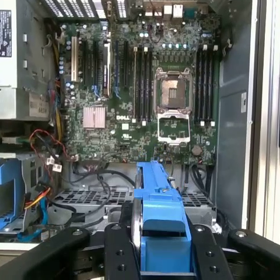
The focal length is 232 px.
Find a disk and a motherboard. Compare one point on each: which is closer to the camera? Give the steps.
Disk: at (160, 209), depth: about 10.7 cm
Motherboard: at (140, 98), depth: about 46.7 cm
Depths: 10.7 < 46.7
Closer to the camera: disk
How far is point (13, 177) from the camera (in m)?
0.374
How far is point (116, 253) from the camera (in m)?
0.094
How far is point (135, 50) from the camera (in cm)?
45.1
